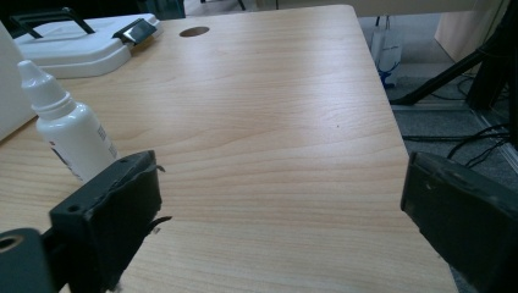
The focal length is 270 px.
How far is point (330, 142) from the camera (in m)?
0.185
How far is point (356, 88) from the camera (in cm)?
23.5
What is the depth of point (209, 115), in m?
0.231
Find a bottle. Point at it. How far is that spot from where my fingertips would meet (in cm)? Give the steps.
Where the fingertips would meet: pixel (279, 161), depth ≈ 11.2 cm
Bottle: pixel (72, 130), depth ≈ 15.3 cm
Ahead = object depth − fingertip depth = 15.3 − 11.2 = 4.1 cm
Right of the fingertips ≈ -11.7 cm
Down from the fingertips ≈ -1.6 cm
Distance = √(ahead² + right² + down²) = √(4.1² + (-11.7)² + (-1.6)²) = 12.5 cm
